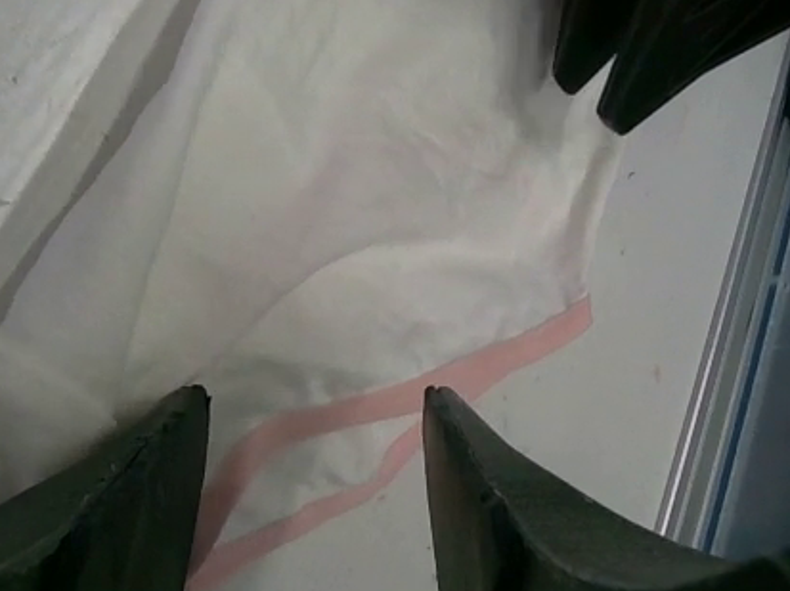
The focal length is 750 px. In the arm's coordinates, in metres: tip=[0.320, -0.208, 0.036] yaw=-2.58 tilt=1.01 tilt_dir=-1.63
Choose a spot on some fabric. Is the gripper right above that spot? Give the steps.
Fabric: at (352, 199)
Going straight down, the gripper lands at: (248, 378)
Error right in the image ≈ 0.031 m
Error up in the image ≈ 0.041 m
Image right, in the arm's axes = (cos(yaw), sin(yaw)) = (cos(-2.58), sin(-2.58)) = (-0.846, -0.533)
Image up, in the arm's axes = (-sin(yaw), cos(yaw)) = (0.533, -0.846)
Move = error right * image right + error up * image up = 0.031 * (-0.846, -0.533) + 0.041 * (0.533, -0.846) = (-0.004, -0.051) m
Target = tip + move = (0.320, -0.208) + (-0.004, -0.051) = (0.316, -0.259) m
Length of the move = sqrt((-0.004)^2 + (-0.051)^2) = 0.051 m
Lined up (within 0.02 m)? 0.051 >= 0.02, so no
